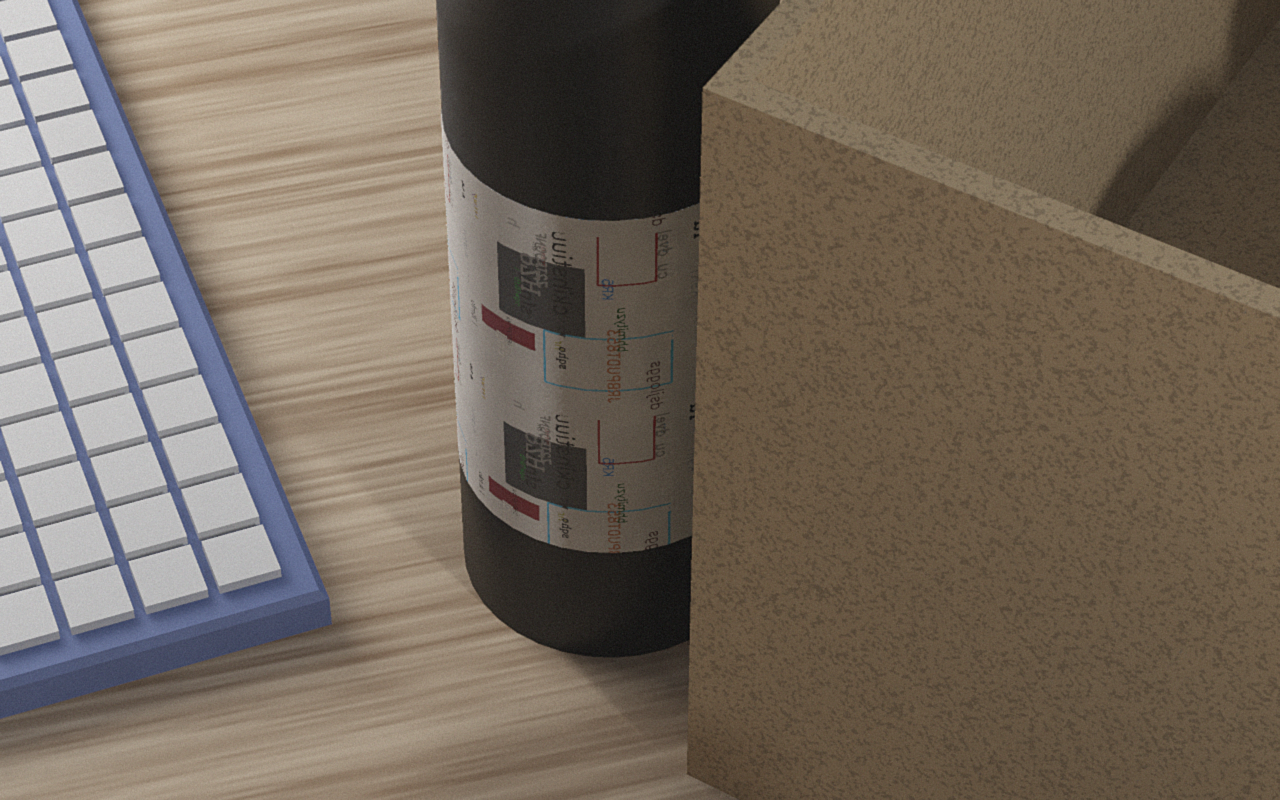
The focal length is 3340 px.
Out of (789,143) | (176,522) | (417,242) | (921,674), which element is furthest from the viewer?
(417,242)

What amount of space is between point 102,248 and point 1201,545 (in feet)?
1.218

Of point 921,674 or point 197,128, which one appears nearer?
point 921,674

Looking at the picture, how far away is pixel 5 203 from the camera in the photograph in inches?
36.69

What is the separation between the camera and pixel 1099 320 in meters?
0.639

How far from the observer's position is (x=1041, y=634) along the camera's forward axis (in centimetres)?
70.8

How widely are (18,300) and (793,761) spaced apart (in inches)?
10.28

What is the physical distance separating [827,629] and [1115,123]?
8.45 inches

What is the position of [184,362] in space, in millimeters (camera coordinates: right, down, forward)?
(-121, -10, 889)

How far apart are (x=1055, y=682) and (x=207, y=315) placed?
0.294 metres

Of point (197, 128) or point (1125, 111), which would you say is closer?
point (1125, 111)

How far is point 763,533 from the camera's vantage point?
0.738 meters

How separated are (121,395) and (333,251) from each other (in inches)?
3.46

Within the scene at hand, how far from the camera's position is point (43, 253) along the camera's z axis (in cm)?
91.8

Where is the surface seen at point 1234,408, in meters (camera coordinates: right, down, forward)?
(0.113, 0.002, 0.634)

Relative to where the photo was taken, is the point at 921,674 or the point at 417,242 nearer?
the point at 921,674

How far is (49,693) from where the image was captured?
0.824 metres

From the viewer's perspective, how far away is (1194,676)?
69.0cm

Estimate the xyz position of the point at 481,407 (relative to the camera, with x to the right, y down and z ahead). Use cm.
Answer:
(-3.8, 0.2, 79.8)

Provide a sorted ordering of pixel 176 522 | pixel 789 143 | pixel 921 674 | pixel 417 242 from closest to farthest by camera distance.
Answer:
pixel 789 143 < pixel 921 674 < pixel 176 522 < pixel 417 242

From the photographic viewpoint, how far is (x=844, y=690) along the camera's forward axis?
0.759 metres

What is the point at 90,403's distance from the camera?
0.882m

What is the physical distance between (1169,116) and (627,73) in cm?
28.4
